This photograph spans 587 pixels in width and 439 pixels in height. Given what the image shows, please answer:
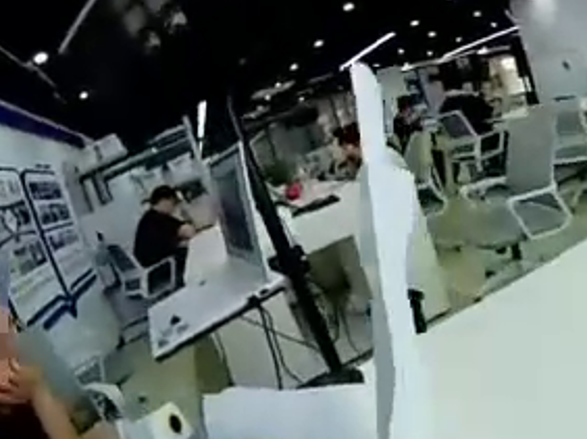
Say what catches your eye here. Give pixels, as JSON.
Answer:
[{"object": "single sheet", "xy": [390, 288]}]

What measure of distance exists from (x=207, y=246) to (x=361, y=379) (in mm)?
2248

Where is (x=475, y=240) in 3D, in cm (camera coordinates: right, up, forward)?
(90.2, -9.5, 204.8)

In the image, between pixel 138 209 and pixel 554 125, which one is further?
pixel 138 209

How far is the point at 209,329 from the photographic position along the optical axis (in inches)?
28.36

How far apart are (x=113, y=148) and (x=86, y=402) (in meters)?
3.677

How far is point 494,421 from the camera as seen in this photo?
411 mm

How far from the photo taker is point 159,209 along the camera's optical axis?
12.065 ft

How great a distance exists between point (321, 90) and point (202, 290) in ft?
16.093

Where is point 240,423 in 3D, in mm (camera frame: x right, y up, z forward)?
(-69, -227, 459)

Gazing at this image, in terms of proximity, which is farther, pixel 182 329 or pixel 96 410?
pixel 96 410

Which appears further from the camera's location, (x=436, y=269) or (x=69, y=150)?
(x=69, y=150)

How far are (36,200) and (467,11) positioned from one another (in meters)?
5.438

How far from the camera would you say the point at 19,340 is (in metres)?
1.526

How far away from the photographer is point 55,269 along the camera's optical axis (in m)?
3.177

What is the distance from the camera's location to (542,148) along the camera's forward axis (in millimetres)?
1999

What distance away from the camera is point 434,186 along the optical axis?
2.957 m

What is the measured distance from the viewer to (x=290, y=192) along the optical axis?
3.069 meters
